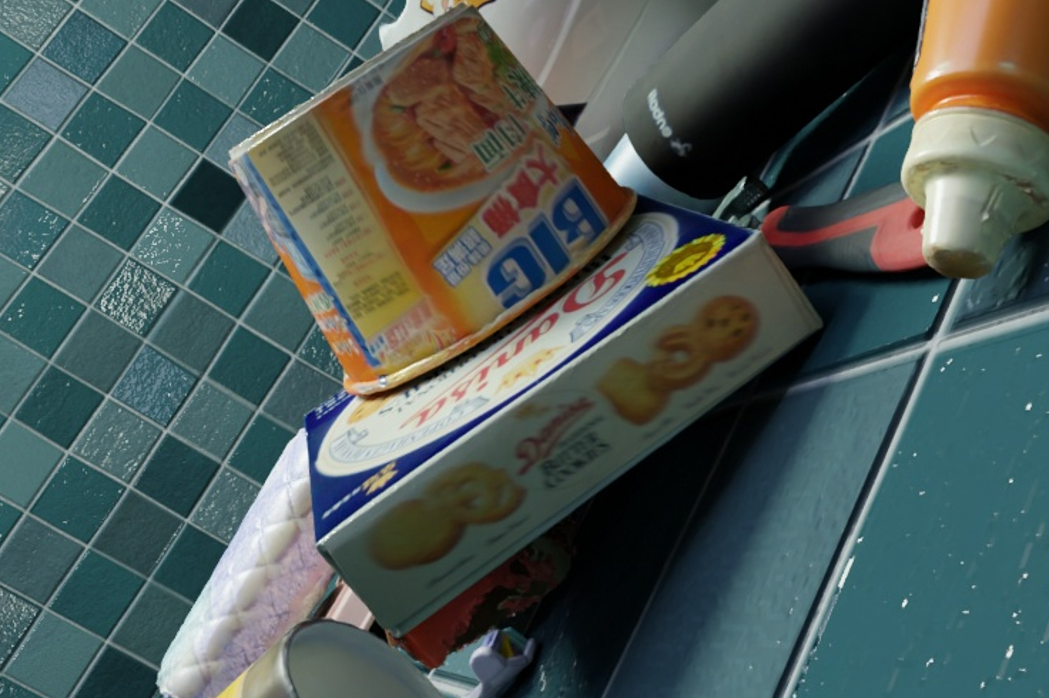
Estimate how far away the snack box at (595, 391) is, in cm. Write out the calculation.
Opposite edges: (321, 551), (759, 234)
Actual size ≈ 21.2 cm
Size in the image = sqrt((759 - 321)^2 + (551 - 234)^2) = 541 px
Focal length ≈ 1310 px
Depth = focal length * actual size / size in the image = 1310 * 21.2 / 541 = 51.3 cm
